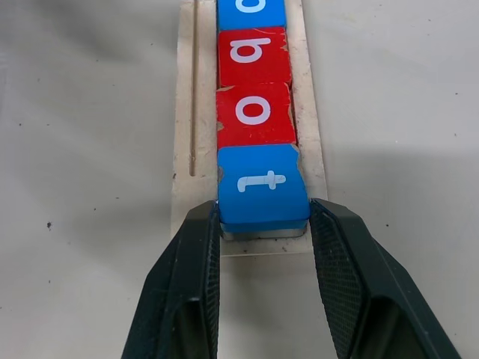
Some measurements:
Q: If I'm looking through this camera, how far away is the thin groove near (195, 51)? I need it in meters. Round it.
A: Its depth is about 0.14 meters.
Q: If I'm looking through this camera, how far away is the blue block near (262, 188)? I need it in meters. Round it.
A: Its depth is about 0.10 meters.
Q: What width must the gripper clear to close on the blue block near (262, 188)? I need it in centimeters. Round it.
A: Something like 3 centimeters.
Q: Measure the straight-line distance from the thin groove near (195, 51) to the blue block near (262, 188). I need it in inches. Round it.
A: I'd say 3 inches.
